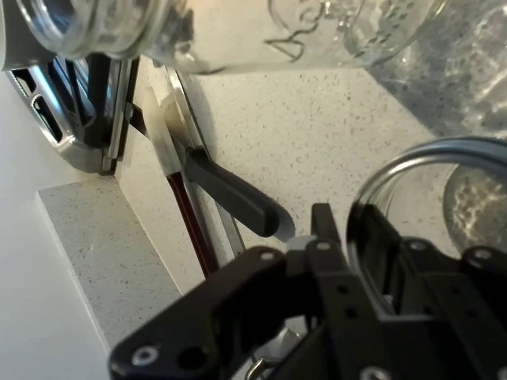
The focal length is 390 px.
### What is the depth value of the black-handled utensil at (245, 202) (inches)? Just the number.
12.6

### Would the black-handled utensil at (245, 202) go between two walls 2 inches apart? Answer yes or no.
yes

